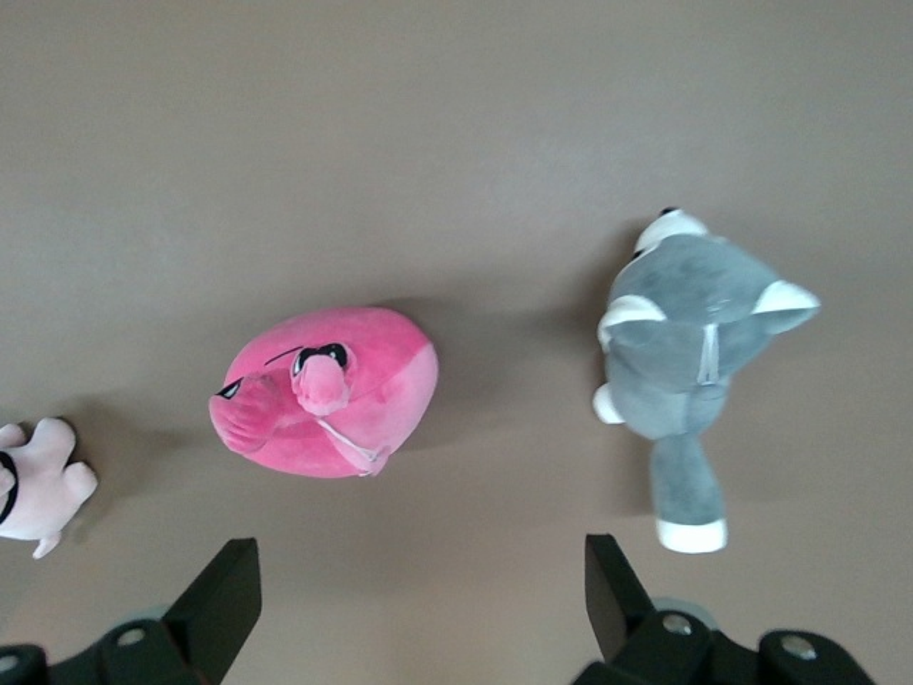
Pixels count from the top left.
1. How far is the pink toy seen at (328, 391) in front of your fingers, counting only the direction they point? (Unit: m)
0.20
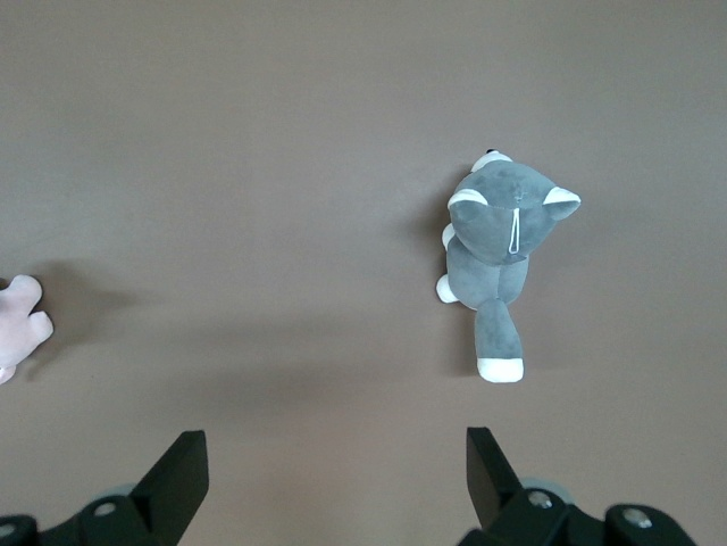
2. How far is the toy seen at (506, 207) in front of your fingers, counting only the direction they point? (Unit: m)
0.31
